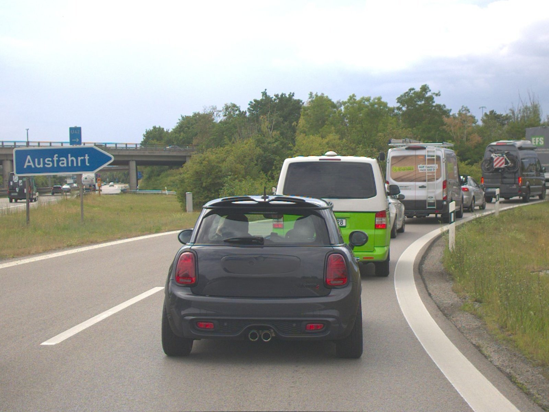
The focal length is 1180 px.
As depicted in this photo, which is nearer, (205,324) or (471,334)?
(205,324)

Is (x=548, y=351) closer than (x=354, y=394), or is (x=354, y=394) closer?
(x=354, y=394)

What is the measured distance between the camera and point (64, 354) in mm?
10431

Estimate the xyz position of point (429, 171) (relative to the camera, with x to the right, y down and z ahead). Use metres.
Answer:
(4.88, -1.09, 37.19)

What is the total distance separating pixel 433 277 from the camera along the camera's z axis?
1934cm

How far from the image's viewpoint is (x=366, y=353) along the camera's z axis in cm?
991

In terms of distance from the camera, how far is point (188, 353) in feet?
33.1

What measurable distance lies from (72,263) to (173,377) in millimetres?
12363

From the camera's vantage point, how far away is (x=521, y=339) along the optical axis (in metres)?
11.9

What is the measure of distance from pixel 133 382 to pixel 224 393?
838 mm

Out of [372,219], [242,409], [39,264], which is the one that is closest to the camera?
[242,409]

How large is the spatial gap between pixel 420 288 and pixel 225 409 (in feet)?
30.4

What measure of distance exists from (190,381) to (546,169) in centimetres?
4684

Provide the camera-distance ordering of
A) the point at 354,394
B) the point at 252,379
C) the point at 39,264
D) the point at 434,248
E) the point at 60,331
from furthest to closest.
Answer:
1. the point at 434,248
2. the point at 39,264
3. the point at 60,331
4. the point at 252,379
5. the point at 354,394

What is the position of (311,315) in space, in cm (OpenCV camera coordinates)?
(31, 90, 967)

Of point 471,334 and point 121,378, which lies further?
point 471,334

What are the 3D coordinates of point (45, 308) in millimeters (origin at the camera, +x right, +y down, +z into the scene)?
(-2788, 1236, 14285)

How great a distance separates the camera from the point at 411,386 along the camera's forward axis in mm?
8968

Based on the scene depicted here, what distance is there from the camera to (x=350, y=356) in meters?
10.0

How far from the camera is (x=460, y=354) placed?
10631 millimetres

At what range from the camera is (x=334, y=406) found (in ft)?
26.9

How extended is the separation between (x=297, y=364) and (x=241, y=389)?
4.40ft

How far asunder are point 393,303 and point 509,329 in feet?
7.99
